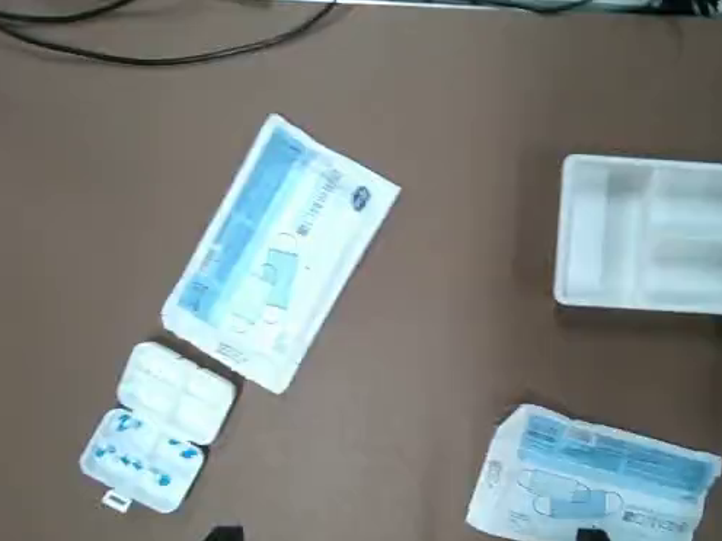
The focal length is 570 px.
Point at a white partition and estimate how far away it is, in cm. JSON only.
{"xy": [681, 237], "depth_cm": 57.8}
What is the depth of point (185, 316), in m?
0.577
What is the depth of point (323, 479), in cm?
59.9
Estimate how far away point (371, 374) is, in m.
0.590
